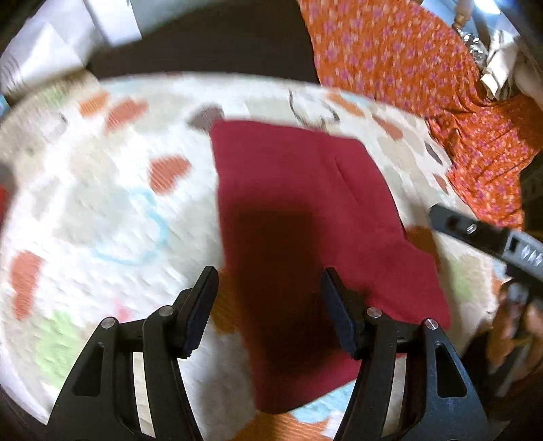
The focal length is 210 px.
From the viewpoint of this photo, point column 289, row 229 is 153 mm away.
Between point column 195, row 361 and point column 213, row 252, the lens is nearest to point column 195, row 361.
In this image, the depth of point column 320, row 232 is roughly 154 mm.
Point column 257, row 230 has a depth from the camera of 150 mm.
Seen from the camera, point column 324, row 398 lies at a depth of 142 mm.
